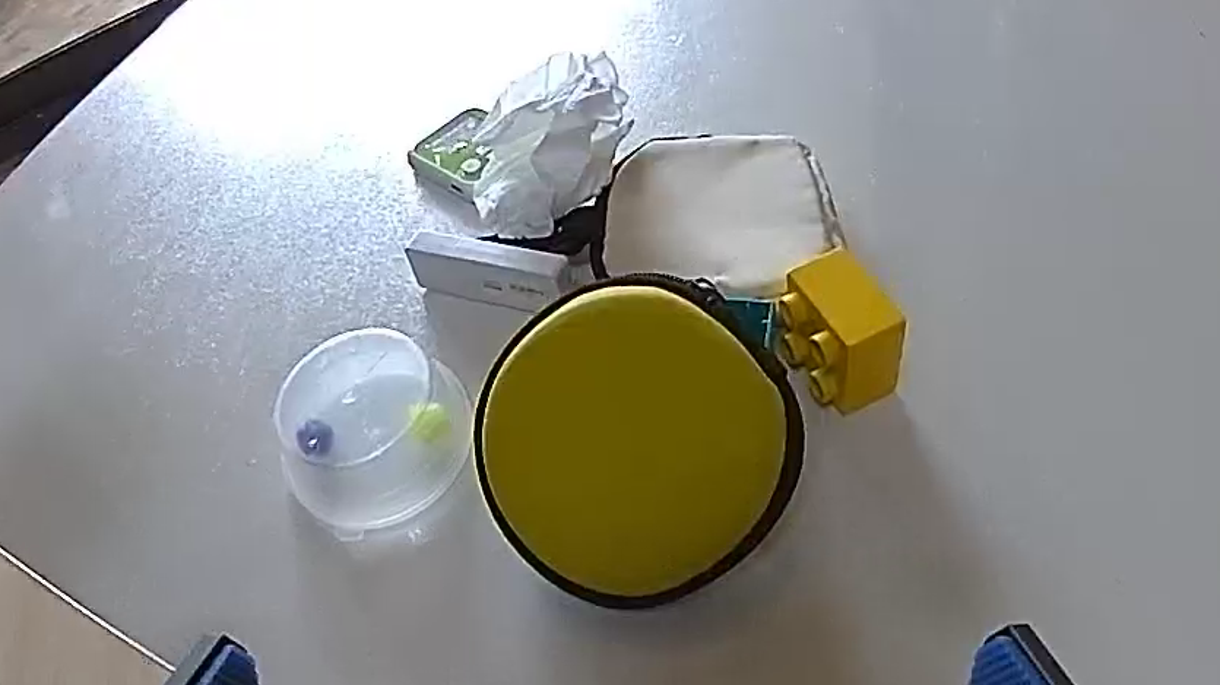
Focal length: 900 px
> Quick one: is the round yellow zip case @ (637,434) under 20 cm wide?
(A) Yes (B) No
(A)
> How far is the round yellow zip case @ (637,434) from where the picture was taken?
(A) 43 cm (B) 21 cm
(B)
